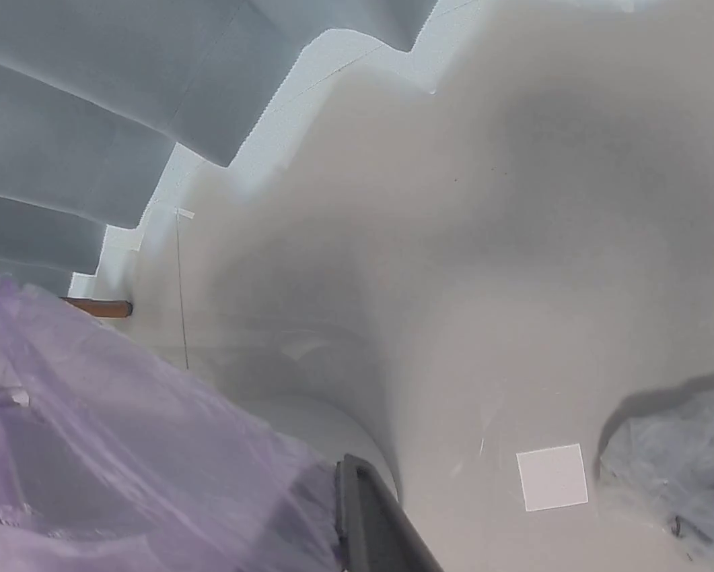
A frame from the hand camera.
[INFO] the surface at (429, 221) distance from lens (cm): 27.1
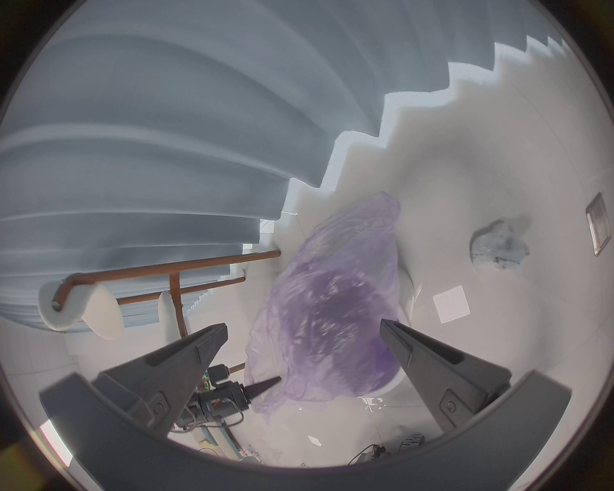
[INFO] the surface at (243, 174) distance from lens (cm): 42.0
